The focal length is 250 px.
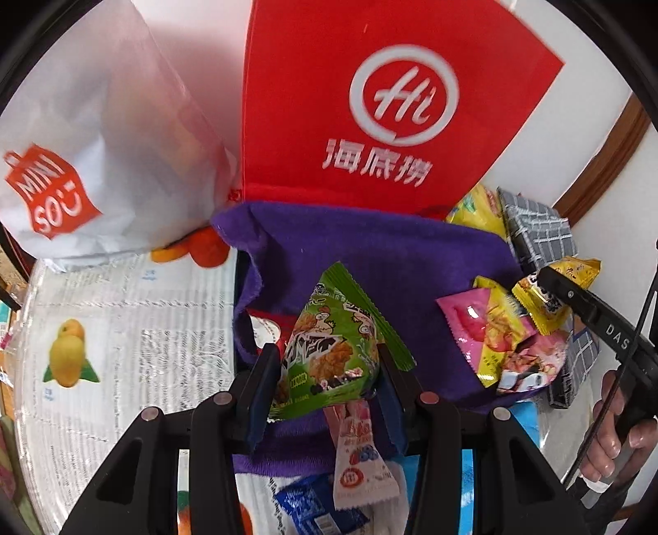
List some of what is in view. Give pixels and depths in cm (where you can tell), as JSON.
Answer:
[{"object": "purple cloth", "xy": [370, 264], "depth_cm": 24.4}, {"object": "white plastic bag", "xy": [103, 136]}, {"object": "green packet", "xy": [329, 350], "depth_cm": 9.5}, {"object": "red paper bag", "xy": [395, 103], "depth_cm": 14.2}]

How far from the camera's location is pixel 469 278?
268 millimetres

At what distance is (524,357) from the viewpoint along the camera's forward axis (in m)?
0.17

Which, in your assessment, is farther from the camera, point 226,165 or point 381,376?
point 226,165

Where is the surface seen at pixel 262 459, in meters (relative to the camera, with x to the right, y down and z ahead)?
(-0.036, 0.101, 0.120)

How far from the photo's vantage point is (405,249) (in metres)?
0.26

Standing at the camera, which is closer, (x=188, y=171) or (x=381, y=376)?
(x=381, y=376)

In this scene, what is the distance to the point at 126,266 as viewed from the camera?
0.613 ft

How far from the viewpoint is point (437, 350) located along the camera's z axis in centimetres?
21.5

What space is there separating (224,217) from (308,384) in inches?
5.99

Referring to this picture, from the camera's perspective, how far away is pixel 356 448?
0.12 meters

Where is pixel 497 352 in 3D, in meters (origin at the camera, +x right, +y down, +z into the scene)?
(0.164, 0.063, 0.194)

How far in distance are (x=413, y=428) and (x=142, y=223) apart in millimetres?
217

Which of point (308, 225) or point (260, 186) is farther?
point (308, 225)

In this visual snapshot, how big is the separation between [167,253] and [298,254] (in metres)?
0.13

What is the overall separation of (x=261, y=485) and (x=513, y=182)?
0.58 metres

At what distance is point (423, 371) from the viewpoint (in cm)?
20.3

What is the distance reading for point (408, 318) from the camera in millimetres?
226
